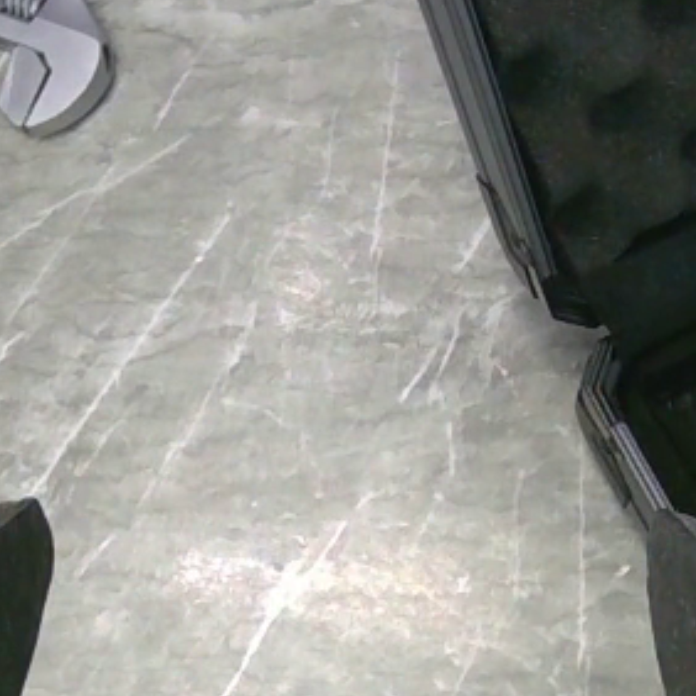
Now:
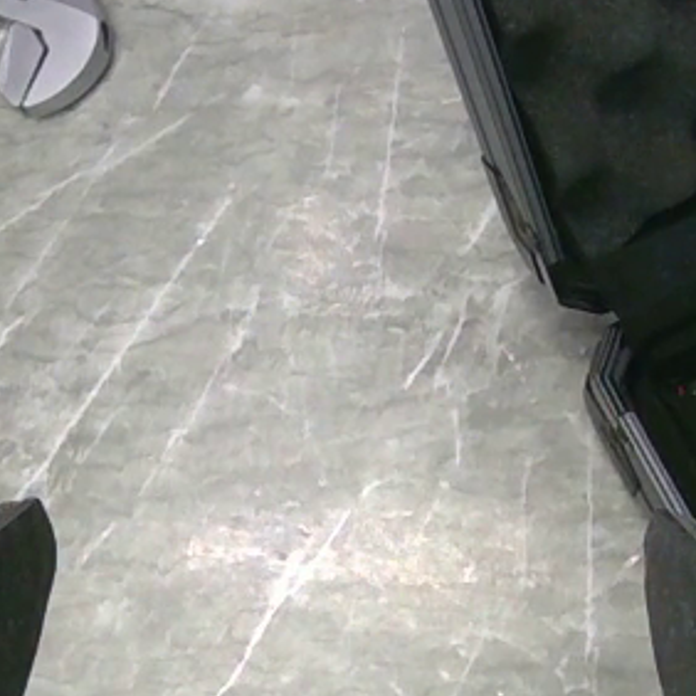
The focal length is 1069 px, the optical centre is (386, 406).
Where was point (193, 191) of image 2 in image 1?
[192, 209]
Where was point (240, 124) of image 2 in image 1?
[238, 145]
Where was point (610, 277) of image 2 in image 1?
[602, 291]
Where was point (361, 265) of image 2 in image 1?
[357, 282]
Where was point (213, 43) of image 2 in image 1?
[212, 66]
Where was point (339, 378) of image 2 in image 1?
[335, 393]
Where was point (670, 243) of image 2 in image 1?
[659, 259]
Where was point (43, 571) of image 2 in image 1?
on the gripper
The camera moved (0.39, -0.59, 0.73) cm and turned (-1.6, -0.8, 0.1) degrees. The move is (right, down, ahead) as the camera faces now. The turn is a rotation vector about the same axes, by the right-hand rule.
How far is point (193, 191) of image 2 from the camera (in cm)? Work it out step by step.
Same point in image 1: (192, 209)
Lens distortion: small
With the camera's turn undone = (192, 209) rotated by (1.6, 0.8, -0.1) degrees = (206, 179)
Parallax in x = 206 − 193 = 13 px
Pixels from centre = 206 − 386 = -180 px
Depth = (focal length × move right − pixels from centre × move ahead) / parallax = (1069 × 0.39 − (-180) × 0.73) / 13 = (416.91 − (-131.4)) / 13 = 548.31 / 13 = 42.2 cm
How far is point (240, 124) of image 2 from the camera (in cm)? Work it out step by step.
Same point in image 1: (238, 145)
Lens distortion: small
With the camera's turn undone = (238, 145) rotated by (1.6, 0.8, -0.1) degrees = (252, 114)
Parallax in x = 252 − 240 = 12 px
Pixels from centre = 252 − 386 = -134 px
Depth = (focal length × move right − pixels from centre × move ahead) / parallax = (1069 × 0.39 − (-134) × 0.73) / 12 = (416.91 − (-97.82)) / 12 = 514.73 / 12 = 42.9 cm
